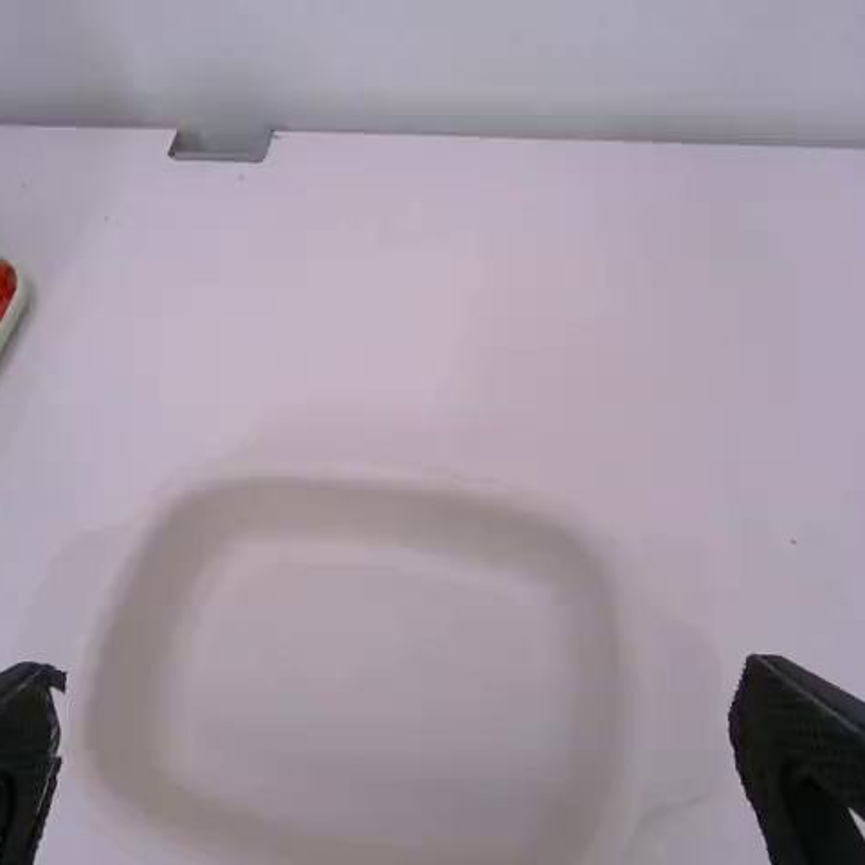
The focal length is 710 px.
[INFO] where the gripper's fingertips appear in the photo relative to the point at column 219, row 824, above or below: above
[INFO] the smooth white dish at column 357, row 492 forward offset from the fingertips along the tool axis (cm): 17.7
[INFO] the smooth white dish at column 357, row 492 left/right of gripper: left
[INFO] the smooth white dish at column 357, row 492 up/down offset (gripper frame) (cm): down 7.0
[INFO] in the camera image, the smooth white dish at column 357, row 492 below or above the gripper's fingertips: above
